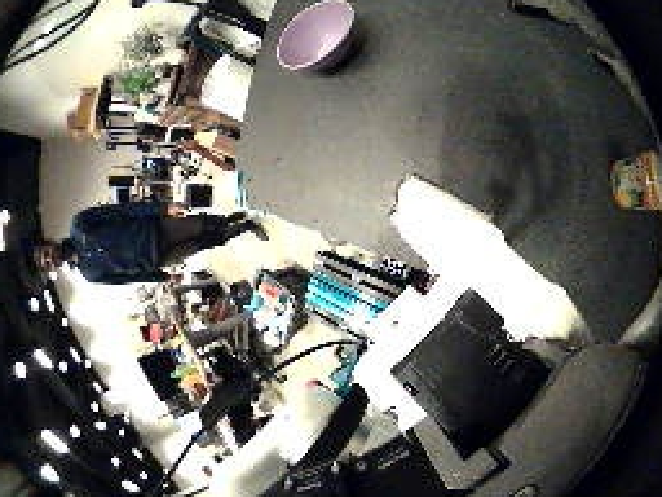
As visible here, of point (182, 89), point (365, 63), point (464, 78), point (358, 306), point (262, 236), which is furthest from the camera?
point (262, 236)

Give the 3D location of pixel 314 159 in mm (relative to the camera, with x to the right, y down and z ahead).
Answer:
(-33, -180, 384)

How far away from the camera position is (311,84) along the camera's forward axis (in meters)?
0.358

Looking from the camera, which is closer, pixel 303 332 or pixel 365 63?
pixel 365 63

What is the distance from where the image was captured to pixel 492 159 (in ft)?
0.722

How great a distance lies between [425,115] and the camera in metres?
0.259

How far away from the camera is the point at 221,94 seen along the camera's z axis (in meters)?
0.702

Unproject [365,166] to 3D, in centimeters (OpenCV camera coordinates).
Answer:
(6.1, -13.8, 32.8)

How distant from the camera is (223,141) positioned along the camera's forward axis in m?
1.387

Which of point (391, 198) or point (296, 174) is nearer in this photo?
point (391, 198)

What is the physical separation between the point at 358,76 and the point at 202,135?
1816 millimetres

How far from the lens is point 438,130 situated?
25.5 centimetres

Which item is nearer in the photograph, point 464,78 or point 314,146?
point 464,78

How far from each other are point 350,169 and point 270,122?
276 mm

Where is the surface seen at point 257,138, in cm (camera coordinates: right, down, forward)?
(-19.7, -29.6, 47.9)

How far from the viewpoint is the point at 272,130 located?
441mm

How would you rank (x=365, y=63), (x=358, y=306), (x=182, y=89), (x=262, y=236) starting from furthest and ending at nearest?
(x=262, y=236) > (x=182, y=89) > (x=358, y=306) > (x=365, y=63)

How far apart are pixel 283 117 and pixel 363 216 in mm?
314

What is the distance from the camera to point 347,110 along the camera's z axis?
327 mm

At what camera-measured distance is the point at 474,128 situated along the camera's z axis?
0.224 meters

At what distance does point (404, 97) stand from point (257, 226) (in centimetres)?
186.0

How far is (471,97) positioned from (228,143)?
1.745 metres

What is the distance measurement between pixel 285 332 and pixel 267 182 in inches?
52.42
